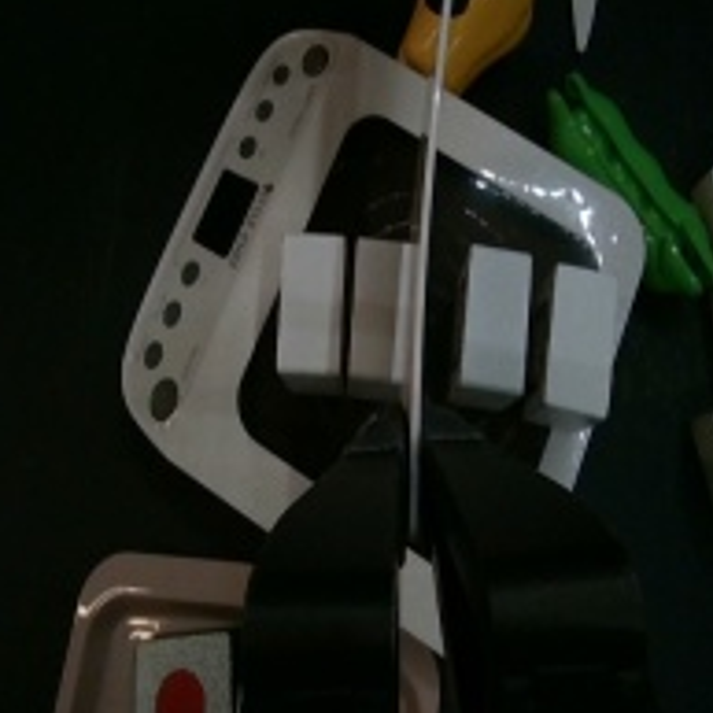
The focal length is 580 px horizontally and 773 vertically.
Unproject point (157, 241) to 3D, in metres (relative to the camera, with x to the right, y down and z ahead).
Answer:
(-0.097, -0.042, 0.285)

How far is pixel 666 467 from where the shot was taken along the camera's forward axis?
26.4cm

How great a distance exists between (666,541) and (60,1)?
0.366 meters

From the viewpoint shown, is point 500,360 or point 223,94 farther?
point 223,94

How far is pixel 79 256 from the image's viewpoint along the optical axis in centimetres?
28.3

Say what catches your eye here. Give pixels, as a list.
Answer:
- blade [430,182]

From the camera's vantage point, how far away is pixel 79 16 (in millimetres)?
308

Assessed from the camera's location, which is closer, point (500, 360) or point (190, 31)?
point (500, 360)

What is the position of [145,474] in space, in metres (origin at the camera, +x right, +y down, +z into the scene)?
(-0.095, 0.040, 0.267)

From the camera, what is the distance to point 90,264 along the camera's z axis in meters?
0.282

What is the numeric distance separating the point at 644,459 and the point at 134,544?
23.3 cm

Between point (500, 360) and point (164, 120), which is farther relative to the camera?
point (164, 120)

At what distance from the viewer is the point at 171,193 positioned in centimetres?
28.9

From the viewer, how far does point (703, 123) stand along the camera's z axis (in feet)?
0.953

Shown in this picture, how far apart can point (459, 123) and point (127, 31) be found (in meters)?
0.182

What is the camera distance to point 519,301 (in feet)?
0.694

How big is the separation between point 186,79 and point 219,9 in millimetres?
36

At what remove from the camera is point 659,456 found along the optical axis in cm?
26.5
